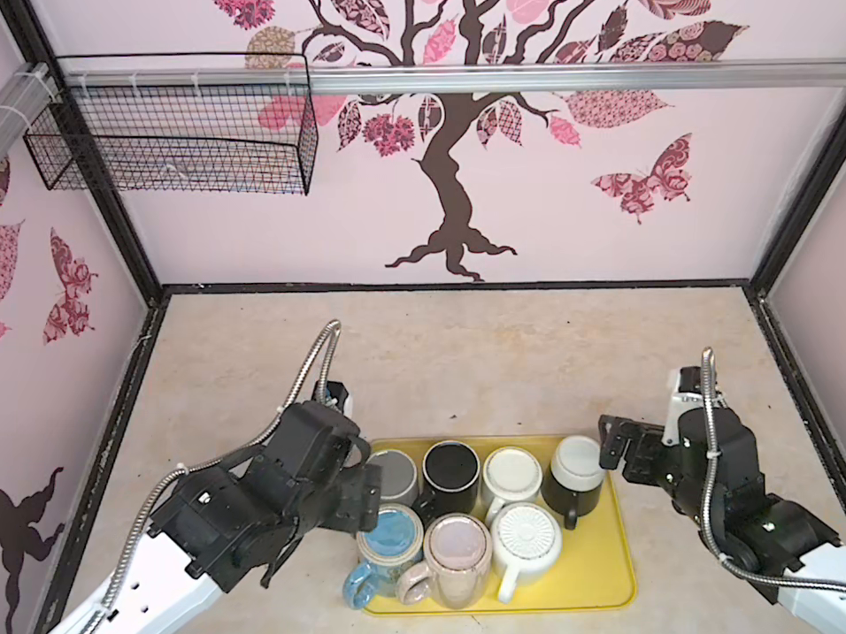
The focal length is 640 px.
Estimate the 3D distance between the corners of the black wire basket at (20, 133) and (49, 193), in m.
0.082
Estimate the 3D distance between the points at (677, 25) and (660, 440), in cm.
60.3
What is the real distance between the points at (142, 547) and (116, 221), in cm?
80.6
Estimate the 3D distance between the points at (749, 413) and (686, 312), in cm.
23.4
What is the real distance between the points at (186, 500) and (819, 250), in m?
1.144
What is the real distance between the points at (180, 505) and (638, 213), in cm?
97.6
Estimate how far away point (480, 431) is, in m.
1.022
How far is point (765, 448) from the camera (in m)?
1.032
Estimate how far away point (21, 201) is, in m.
0.840
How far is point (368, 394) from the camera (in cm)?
108.5
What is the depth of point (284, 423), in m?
0.534
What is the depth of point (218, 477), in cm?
49.8
